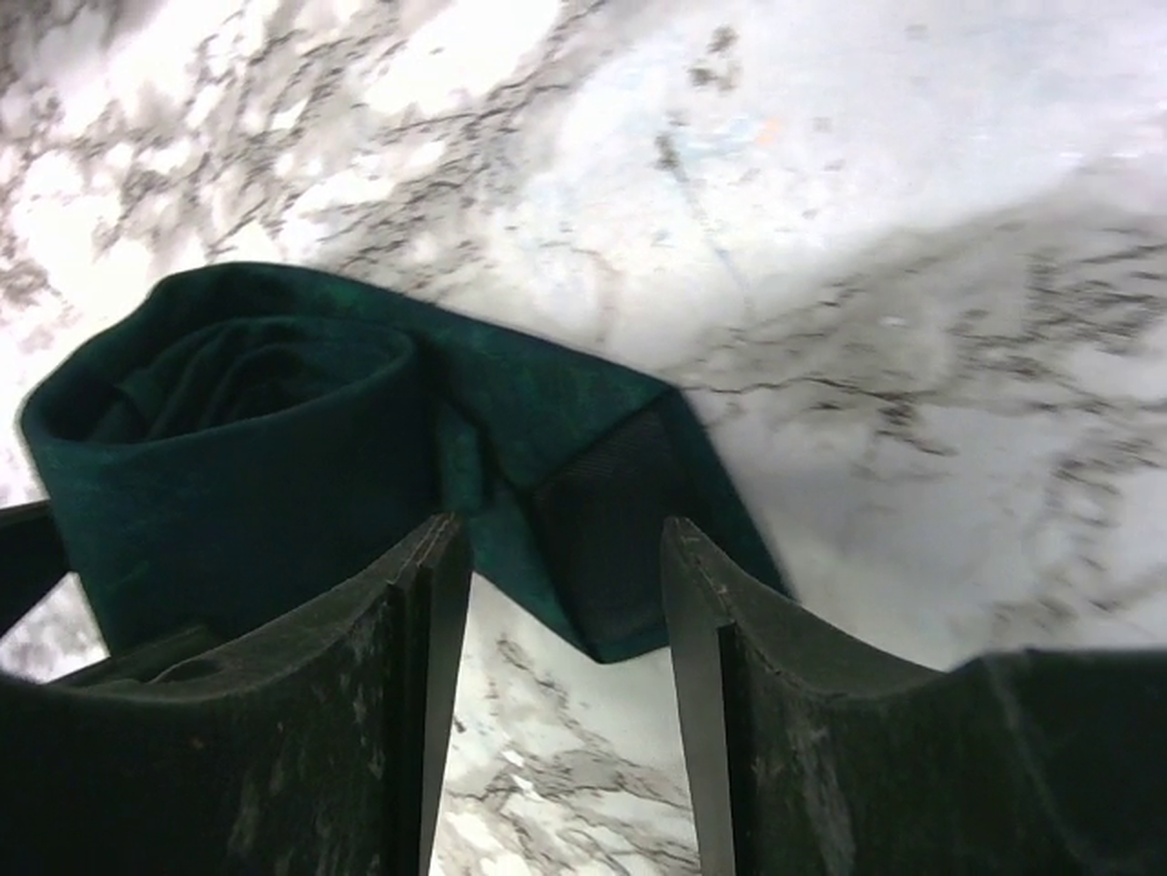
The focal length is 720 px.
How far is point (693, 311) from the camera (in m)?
0.16
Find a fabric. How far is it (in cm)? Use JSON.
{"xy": [258, 433], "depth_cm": 15.0}
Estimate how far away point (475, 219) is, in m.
0.19
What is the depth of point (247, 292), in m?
0.22
